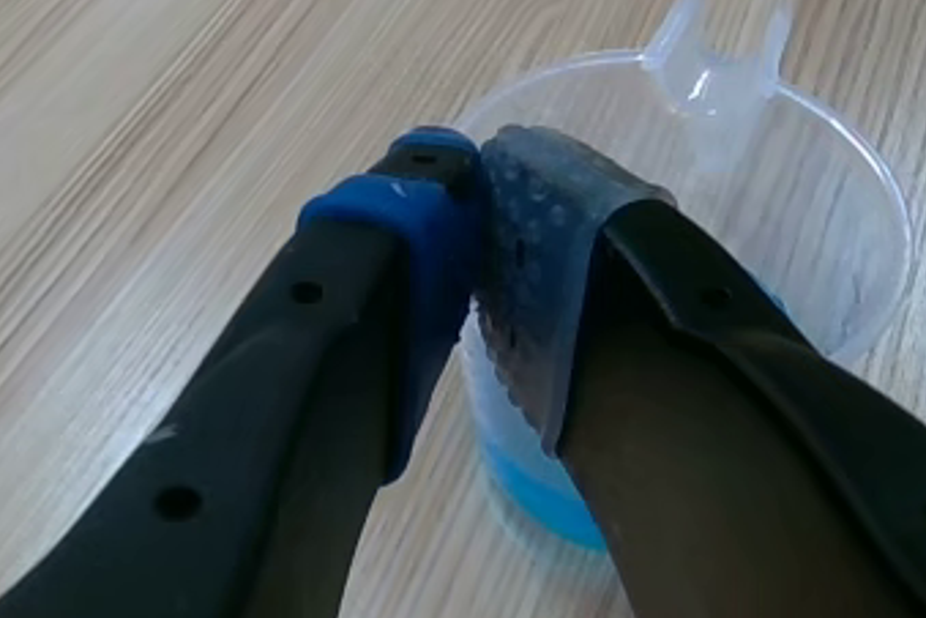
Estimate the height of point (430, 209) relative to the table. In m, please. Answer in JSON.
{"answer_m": 0.161}

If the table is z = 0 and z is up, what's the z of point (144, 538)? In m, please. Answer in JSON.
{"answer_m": 0.181}

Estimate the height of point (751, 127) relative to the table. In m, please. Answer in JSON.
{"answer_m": 0.071}

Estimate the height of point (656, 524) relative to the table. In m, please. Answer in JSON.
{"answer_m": 0.150}

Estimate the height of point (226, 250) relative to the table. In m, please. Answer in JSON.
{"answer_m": 0.000}

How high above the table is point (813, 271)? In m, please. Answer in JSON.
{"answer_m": 0.054}

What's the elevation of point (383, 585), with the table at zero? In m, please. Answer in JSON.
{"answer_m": 0.000}

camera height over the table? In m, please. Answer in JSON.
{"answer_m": 0.244}

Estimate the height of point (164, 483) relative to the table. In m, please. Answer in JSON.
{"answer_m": 0.179}

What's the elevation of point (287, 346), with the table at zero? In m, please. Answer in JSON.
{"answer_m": 0.173}

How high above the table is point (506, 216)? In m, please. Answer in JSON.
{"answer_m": 0.151}

